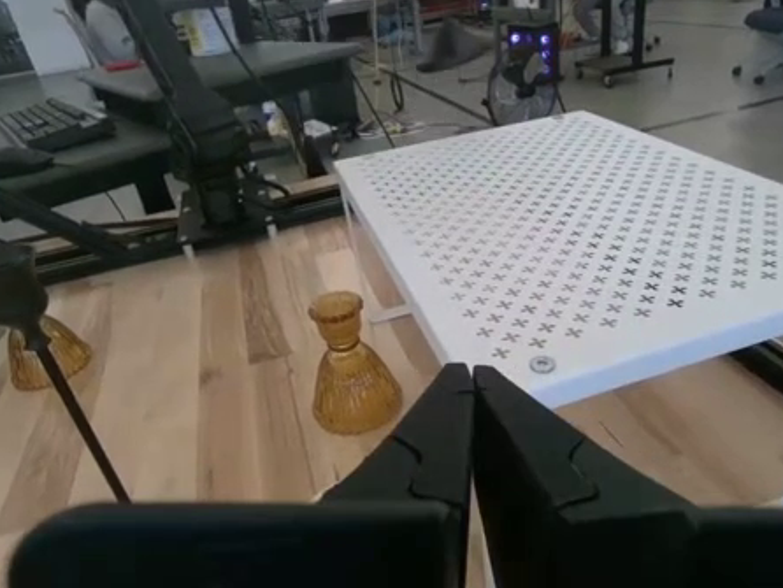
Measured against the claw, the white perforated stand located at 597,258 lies right.
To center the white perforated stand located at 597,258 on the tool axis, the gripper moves 7.5 cm right and 2.6 cm down.
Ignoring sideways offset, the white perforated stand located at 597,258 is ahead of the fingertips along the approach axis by 16.5 cm.
